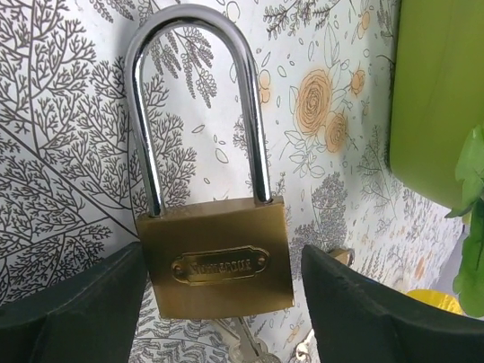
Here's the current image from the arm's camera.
Give the along-axis distance from the fingertip plane to the silver shackle. (in centimeters)

4.1

Is the silver shackle further left than the gripper is?

yep

How far are the gripper fingertips from the brass padlock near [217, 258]? (in centimeters)

1.6

